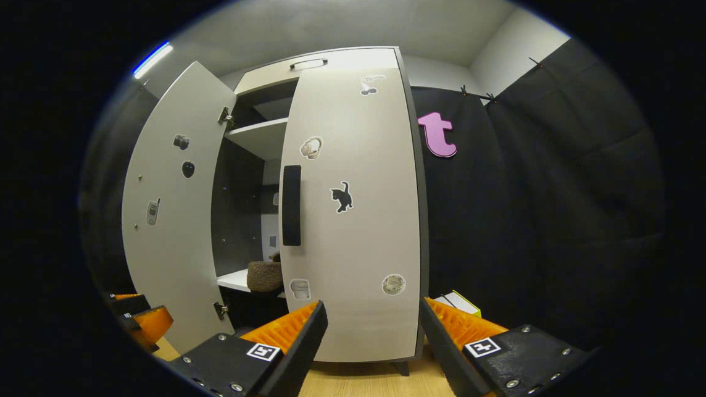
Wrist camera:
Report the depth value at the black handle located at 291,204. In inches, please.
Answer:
Approximately 12.2 in.
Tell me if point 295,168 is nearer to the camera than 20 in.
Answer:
Yes.
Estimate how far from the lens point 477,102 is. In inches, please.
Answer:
Approximately 35.6 in.
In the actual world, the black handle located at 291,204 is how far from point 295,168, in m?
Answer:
Approximately 0.070 m.
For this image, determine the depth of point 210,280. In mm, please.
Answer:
Approximately 369 mm.
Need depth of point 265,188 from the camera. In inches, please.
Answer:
Approximately 29.0 in.
